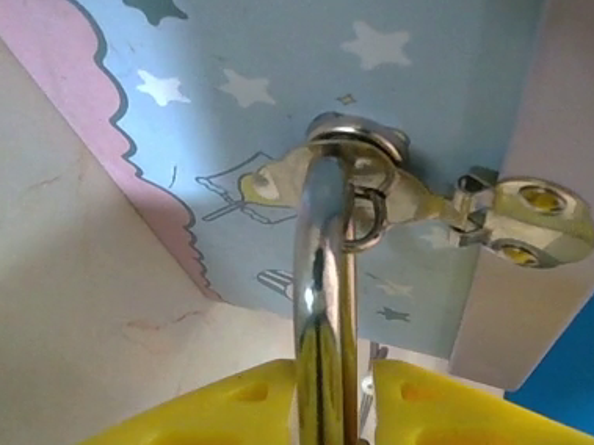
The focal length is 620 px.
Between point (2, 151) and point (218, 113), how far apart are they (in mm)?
27

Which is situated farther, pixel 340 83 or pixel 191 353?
pixel 191 353

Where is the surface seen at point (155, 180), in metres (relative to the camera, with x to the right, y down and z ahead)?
(-0.022, -0.007, 0.098)

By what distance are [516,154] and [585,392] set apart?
0.643 meters

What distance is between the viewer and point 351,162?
0.073 metres

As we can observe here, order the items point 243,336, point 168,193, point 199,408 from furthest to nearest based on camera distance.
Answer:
1. point 243,336
2. point 168,193
3. point 199,408

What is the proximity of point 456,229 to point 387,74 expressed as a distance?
29 mm

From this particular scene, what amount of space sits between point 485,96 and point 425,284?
51 millimetres

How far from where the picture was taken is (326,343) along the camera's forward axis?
0.075 meters

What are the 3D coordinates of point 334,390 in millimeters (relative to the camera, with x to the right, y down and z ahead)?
(5, 20, 77)

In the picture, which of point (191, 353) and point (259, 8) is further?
point (191, 353)

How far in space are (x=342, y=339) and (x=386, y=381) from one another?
0.013 meters

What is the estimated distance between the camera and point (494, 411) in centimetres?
7.5

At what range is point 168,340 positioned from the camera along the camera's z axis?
0.452ft

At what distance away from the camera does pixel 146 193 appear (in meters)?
0.104

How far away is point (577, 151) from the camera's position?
61 mm

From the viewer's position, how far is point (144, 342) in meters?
0.127

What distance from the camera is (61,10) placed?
6.5cm

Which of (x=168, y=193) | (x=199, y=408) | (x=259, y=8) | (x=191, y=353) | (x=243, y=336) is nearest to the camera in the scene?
(x=259, y=8)

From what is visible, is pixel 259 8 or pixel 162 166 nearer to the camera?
pixel 259 8

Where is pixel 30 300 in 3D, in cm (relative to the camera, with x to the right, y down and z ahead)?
(-3.8, 1.1, 9.0)

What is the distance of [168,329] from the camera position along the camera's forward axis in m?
0.137

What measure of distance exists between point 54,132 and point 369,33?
0.164 feet
